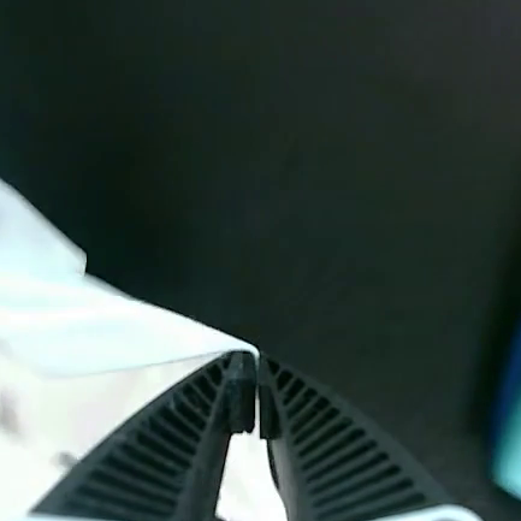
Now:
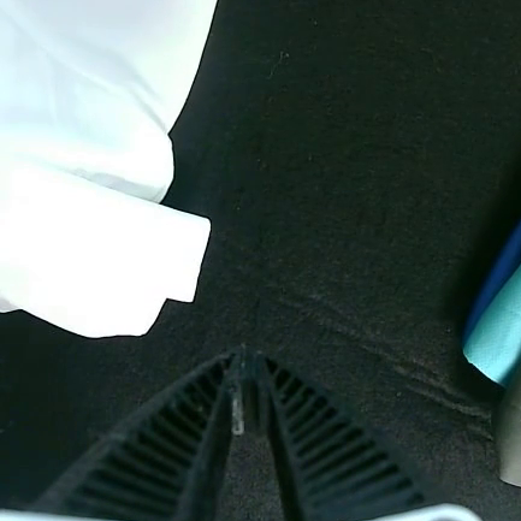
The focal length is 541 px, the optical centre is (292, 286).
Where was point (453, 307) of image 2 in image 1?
[475, 424]
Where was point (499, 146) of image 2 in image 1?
[483, 264]
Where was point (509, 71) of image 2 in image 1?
[475, 198]
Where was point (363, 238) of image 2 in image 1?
[374, 371]
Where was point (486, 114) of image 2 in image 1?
[464, 239]
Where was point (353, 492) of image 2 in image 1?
on the gripper
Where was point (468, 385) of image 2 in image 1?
[509, 503]
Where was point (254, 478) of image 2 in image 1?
out of view
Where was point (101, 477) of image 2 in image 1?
on the gripper
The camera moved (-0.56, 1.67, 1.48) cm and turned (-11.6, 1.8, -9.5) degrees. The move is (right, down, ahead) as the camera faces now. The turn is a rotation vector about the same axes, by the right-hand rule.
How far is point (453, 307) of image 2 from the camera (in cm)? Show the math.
In image 1: (475, 424)
Lens distortion: small
With the camera's turn undone = (475, 424) rotated by (11.6, -1.8, 9.5) degrees = (435, 337)
Shift in y = 337 - 307 = 30 px
Pixels from centre = 337 - 286 = 51 px
Depth = (focal length × move down - pixels from centre × move ahead) / shift = (541 × 1.67 - 51 × 1.48) / 30 = (903.47 - 75.48) / 30 = 827.99 / 30 = 27.6 cm
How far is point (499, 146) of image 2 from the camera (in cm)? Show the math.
In image 1: (483, 264)
Lens distortion: small
With the camera's turn undone = (483, 264) rotated by (11.6, -1.8, 9.5) degrees = (478, 185)
Shift in y = 185 - 146 = 39 px
Pixels from centre = 185 - 286 = -101 px
Depth = (focal length × move down - pixels from centre × move ahead) / shift = (541 × 1.67 - (-101) × 1.48) / 39 = (903.47 - (-149.48)) / 39 = 1052.95 / 39 = 27.0 cm
